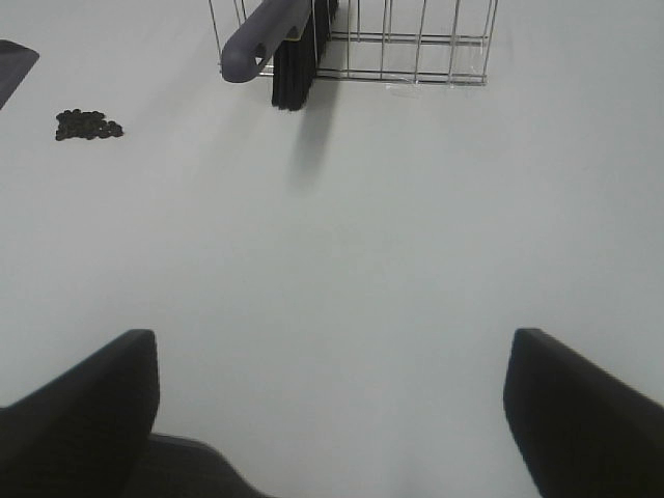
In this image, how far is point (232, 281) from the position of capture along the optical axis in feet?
1.355

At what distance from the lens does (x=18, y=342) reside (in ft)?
1.269

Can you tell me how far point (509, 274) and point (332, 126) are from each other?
0.232 meters

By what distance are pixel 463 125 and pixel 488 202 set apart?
0.106m

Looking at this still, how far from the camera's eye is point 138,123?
54.0 cm

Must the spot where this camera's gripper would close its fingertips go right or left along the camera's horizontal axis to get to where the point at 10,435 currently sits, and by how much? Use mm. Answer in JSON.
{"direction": "left", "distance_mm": 46}

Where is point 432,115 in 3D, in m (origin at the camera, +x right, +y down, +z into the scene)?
(0.103, -0.119, 0.535)

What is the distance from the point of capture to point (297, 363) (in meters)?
0.368

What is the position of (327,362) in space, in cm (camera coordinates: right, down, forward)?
(-0.4, 9.3, 36.8)

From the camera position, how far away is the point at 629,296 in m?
0.393

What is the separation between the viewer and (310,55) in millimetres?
556

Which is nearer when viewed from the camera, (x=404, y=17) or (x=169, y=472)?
(x=169, y=472)

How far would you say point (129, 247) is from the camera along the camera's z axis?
439 mm

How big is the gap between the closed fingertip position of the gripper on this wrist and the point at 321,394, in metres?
0.247

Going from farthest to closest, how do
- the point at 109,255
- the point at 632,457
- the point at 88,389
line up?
the point at 109,255 → the point at 88,389 → the point at 632,457

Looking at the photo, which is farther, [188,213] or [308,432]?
[188,213]

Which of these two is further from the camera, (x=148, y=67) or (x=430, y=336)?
(x=148, y=67)

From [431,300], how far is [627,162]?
0.793ft

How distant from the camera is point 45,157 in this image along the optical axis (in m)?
0.511

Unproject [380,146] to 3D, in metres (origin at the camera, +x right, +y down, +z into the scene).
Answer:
(0.047, -0.083, 0.508)

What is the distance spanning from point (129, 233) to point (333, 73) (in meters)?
0.288

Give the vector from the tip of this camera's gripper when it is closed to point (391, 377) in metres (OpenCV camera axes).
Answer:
(0.041, 0.070, 0.239)

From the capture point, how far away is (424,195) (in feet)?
1.523

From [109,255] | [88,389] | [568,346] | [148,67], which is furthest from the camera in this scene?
[148,67]

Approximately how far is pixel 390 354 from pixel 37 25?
2.011 feet

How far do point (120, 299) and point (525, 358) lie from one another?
14.34 inches

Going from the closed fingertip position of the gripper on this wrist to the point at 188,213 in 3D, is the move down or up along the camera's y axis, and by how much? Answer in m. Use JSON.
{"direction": "up", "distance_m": 0.047}
